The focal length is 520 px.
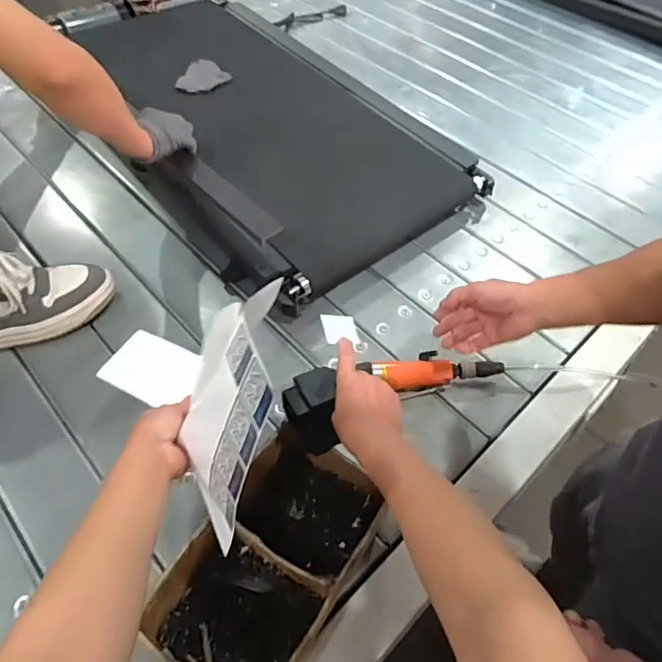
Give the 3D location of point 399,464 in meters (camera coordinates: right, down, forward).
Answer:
(0.060, 0.113, 0.448)

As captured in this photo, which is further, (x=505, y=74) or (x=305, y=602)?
(x=505, y=74)

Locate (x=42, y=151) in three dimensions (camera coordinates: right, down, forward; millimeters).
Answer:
(-594, -374, 1109)

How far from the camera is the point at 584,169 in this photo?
1.071m

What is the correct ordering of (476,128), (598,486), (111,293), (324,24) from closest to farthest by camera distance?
(598,486), (111,293), (476,128), (324,24)

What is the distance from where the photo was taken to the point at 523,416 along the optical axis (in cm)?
72.7

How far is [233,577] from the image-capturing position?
0.586m

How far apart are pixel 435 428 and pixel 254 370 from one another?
379mm

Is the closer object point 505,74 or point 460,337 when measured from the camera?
point 460,337

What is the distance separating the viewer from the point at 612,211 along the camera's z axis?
1.044 metres

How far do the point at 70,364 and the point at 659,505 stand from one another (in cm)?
75.2

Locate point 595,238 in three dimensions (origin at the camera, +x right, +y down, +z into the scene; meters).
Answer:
(0.489, -0.172, 0.916)

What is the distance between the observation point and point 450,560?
0.367 meters

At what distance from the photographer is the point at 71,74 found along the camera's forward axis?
0.586 m

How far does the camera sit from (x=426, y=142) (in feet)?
3.385

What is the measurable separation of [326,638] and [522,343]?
475 millimetres

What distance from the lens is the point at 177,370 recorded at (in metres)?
0.640

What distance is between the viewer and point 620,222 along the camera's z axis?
102.3 cm

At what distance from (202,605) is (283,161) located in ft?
2.700

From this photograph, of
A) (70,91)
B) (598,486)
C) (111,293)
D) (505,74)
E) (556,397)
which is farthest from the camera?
(505,74)

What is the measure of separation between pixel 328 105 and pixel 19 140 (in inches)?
28.05

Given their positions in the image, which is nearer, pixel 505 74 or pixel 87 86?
pixel 87 86

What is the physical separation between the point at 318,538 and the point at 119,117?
0.589 m
